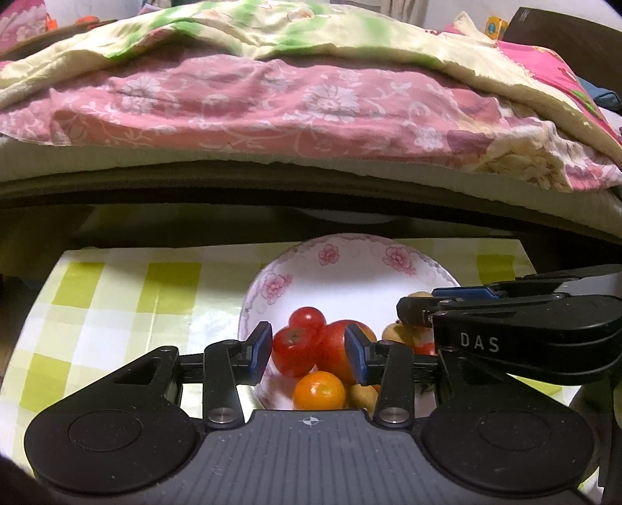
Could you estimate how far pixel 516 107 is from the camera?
221 millimetres

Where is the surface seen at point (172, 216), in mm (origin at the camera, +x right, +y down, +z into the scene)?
(-131, -44, 253)

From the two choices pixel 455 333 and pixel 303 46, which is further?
pixel 303 46

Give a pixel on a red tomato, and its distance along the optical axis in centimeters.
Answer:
(292, 349), 17.1 centimeters

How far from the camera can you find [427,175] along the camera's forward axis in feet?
0.76

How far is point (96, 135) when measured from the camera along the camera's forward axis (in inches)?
6.95

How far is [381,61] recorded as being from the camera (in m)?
0.21

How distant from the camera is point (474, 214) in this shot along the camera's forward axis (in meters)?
0.26

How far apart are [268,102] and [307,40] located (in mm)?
94

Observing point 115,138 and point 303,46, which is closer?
point 115,138

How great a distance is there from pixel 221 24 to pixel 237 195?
170mm

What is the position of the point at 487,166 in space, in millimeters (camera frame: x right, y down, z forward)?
(158, -86, 214)

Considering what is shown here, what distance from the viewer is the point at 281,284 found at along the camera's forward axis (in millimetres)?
228

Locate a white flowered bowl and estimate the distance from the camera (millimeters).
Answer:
(341, 267), 252 millimeters

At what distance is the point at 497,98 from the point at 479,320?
25.8 cm

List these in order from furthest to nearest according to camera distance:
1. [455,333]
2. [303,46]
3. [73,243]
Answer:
[73,243]
[303,46]
[455,333]

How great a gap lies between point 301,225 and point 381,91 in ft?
0.45

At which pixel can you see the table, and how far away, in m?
[97, 295], 0.223 m

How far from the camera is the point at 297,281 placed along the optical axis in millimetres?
237

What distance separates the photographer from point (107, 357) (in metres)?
0.19
